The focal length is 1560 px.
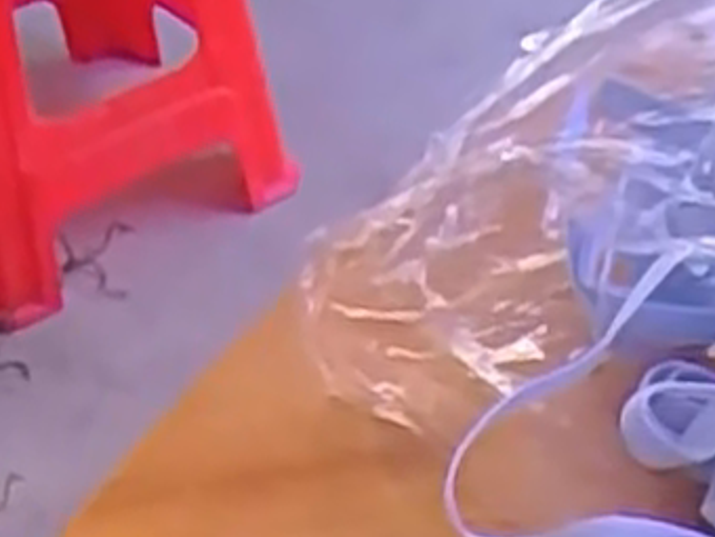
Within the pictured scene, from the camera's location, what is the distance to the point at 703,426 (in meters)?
0.322

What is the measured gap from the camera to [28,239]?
152.0cm

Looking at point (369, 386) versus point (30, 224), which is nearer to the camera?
point (369, 386)

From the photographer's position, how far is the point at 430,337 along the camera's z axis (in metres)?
0.366

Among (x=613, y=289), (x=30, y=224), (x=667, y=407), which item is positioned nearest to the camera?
(x=667, y=407)

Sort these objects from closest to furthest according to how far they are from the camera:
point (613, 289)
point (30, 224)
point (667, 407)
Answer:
point (667, 407) < point (613, 289) < point (30, 224)

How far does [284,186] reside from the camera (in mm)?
1641

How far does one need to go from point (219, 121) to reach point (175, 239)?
0.140 m

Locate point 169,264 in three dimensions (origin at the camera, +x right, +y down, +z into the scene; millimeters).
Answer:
(-191, -4, 1591)

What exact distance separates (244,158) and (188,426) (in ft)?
4.350

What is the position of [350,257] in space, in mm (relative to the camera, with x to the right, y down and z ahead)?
(-2, -2, 368)

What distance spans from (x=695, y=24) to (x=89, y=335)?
116.1 centimetres

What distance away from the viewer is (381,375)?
14.27 inches

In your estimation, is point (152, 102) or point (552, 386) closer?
point (552, 386)

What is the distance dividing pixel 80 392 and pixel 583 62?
1.159 m

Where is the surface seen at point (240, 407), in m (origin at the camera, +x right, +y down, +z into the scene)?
(-0.027, 0.032, 0.359)

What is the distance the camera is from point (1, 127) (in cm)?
151.1

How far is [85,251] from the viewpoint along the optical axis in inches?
62.86

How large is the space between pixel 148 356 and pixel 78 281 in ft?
0.416

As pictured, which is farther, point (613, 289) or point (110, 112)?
point (110, 112)

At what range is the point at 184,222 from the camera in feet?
5.346

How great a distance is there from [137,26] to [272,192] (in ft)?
1.118

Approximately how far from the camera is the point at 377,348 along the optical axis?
14.39 inches
